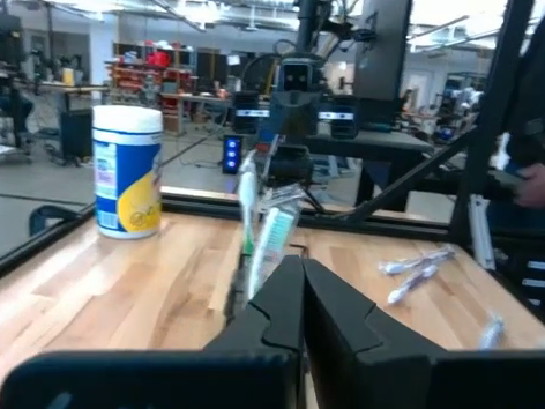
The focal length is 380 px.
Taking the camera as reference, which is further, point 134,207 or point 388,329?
point 134,207

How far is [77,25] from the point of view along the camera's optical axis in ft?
15.26

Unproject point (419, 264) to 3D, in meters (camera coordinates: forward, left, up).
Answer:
(0.719, -0.282, -0.114)

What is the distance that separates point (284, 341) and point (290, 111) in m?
0.48

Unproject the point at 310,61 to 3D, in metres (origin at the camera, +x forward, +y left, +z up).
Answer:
(0.550, -0.055, 0.208)

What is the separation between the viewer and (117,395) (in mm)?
36

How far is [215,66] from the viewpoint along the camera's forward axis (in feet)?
16.11

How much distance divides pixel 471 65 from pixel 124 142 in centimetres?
486.9

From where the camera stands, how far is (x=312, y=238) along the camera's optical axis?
2.593 ft

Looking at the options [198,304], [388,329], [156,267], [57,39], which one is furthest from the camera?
[57,39]

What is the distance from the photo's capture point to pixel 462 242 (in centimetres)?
84.0

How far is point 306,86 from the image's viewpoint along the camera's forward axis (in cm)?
55.7

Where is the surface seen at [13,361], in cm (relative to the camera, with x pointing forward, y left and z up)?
(37.3, 26.5, -16.0)

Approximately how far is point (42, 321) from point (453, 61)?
508.0 centimetres

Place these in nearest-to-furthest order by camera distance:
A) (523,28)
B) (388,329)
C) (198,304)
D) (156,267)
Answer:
(388,329), (198,304), (156,267), (523,28)

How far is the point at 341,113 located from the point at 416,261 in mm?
338

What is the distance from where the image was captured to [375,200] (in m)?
0.86

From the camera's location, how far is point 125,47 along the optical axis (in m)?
4.94

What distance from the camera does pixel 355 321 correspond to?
68 mm

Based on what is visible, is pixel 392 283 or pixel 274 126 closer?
pixel 274 126

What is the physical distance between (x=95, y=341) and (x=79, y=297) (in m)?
0.10

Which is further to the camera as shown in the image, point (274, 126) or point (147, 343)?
point (274, 126)

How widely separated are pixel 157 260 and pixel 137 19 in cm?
517.9
